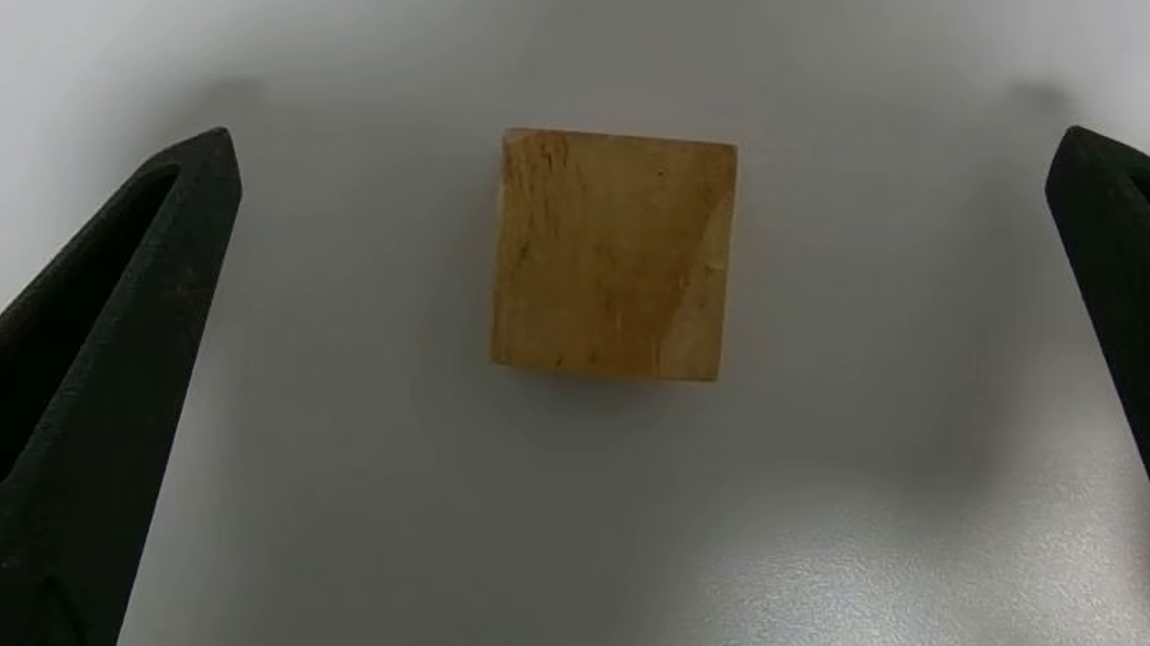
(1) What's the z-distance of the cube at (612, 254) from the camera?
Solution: 0.116m
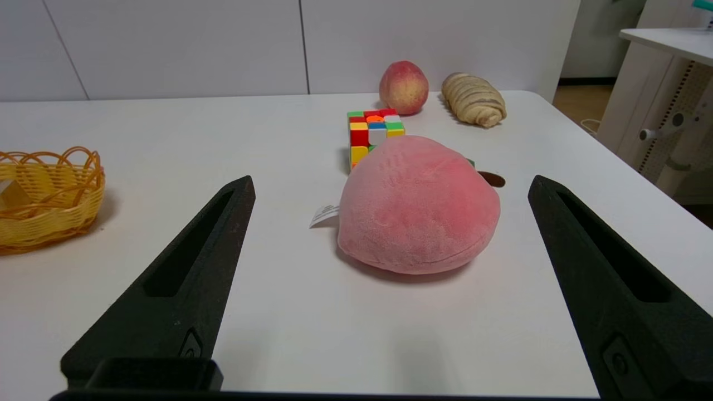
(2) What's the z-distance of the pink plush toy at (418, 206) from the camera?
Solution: 0.235m
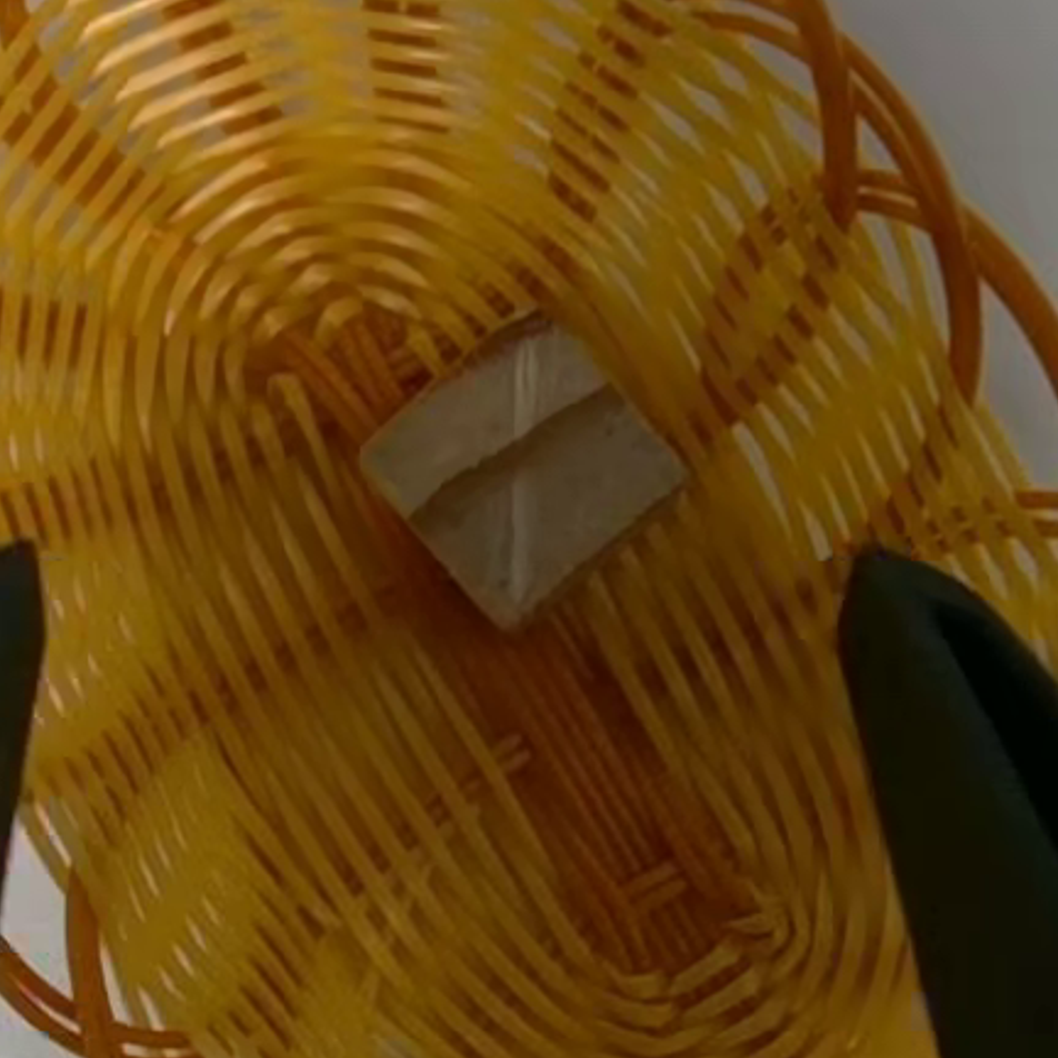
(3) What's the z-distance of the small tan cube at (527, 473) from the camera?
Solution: 0.178m
